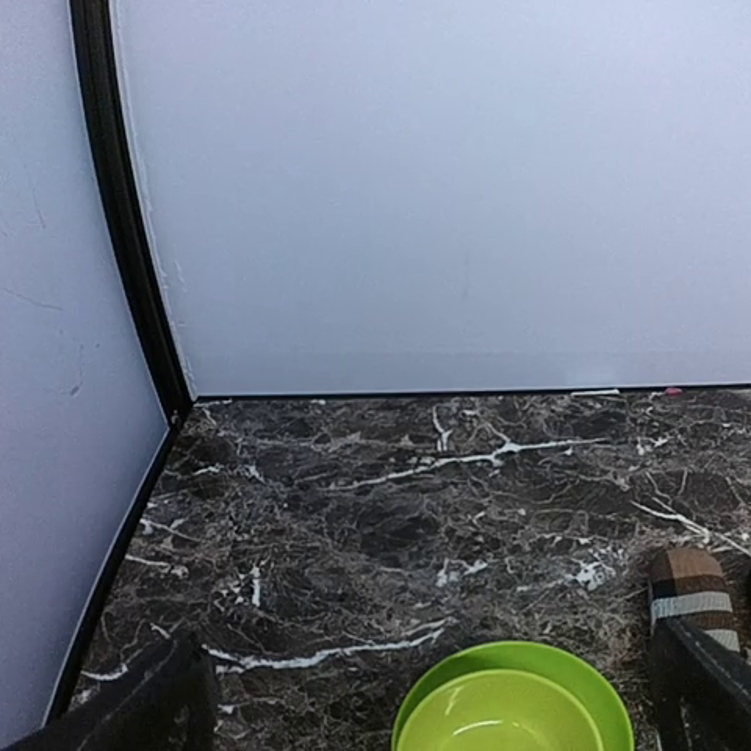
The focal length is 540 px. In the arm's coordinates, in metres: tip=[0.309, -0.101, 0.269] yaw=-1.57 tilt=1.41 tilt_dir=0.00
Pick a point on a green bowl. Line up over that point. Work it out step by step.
Green bowl: pixel (513, 711)
Spot straight below the gripper: below the picture
Error right in the picture: about 0.051 m
Error up in the picture: about 0.076 m
Picture right, in the arm's axes = (cos(yaw), sin(yaw)) = (cos(-1.57), sin(-1.57)) = (0.001, -1.000)
Picture up, in the arm's axes = (-sin(yaw), cos(yaw)) = (1.000, 0.001)
Move = error right * picture right + error up * picture up = 0.051 * (0.001, -1.000) + 0.076 * (1.000, 0.001) = (0.076, -0.051) m
New position = tip + move = (0.309, -0.101) + (0.076, -0.051) = (0.385, -0.152) m
Distance to move = sqrt(0.076^2 + (-0.051)^2) = 0.092 m
Lined up before moving (within 0.02 m)? 0.092 >= 0.02, so no
